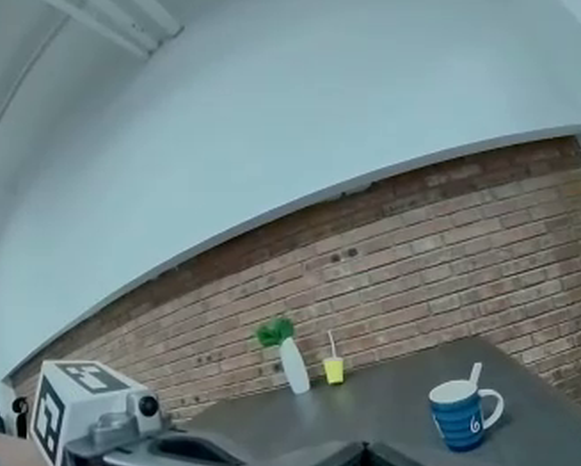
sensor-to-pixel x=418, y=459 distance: 6.4 cm
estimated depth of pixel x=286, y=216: 116.9 cm
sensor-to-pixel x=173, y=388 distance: 128.5 cm
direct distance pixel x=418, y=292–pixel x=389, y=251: 19.2 cm
